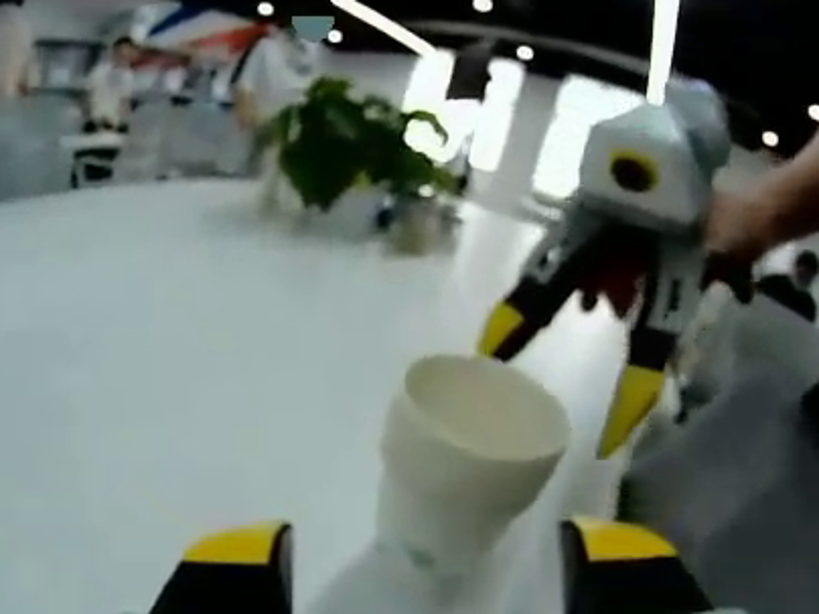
**Question:** Which direction in the image, down or up, should the potted plant be moved toward the white paper cup?
**Answer:** down

**Question:** The potted plant is fixed in place. Closer to the camera or farther from it: which way does the white paper cup have to go to reach it?
**Answer:** farther

